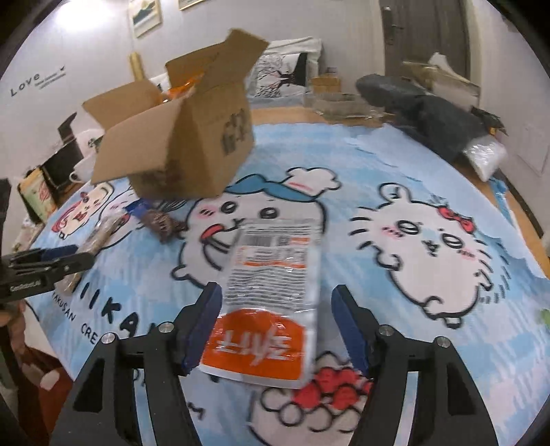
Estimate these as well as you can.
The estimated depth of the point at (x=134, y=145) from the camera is 145 millimetres.
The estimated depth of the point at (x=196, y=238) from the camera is 182 millimetres.
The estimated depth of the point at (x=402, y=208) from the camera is 178 millimetres.
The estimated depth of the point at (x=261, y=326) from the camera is 115 millimetres.
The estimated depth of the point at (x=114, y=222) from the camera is 225 millimetres.
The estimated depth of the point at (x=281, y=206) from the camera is 199 millimetres.
